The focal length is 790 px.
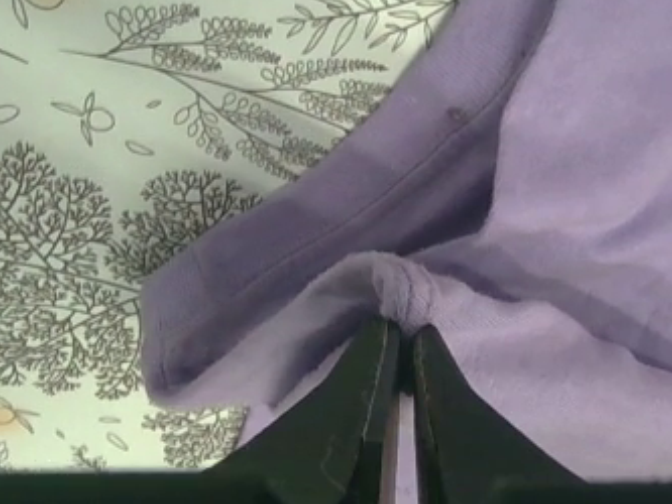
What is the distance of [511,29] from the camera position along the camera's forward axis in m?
0.178

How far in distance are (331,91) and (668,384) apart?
5.82 inches

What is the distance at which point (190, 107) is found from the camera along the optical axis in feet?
0.599

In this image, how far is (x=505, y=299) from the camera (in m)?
0.212

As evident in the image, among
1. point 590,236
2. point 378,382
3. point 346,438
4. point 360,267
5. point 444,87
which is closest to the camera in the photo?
point 346,438

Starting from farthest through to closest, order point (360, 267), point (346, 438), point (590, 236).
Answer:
1. point (590, 236)
2. point (360, 267)
3. point (346, 438)

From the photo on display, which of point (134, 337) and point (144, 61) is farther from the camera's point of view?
point (134, 337)

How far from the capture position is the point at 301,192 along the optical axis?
19.8 centimetres

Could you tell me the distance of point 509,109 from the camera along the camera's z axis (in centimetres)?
18.2

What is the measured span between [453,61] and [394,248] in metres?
0.049

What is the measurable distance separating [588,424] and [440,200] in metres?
0.097

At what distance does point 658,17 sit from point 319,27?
80 mm

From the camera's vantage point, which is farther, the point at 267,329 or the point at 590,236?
the point at 590,236

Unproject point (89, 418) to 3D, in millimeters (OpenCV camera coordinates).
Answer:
(-70, 48, 234)

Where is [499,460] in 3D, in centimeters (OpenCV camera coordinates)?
(1.7, 2.2, 8.1)

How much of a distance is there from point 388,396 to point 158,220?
4.41 inches

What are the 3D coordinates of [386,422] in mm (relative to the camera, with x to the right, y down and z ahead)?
(6, 20, 93)

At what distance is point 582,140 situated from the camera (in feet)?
0.622

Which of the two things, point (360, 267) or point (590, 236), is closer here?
point (360, 267)

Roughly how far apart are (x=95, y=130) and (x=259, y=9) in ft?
0.151

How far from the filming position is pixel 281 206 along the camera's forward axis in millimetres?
199

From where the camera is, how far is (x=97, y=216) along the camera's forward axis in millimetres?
195

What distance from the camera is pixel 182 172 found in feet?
0.630
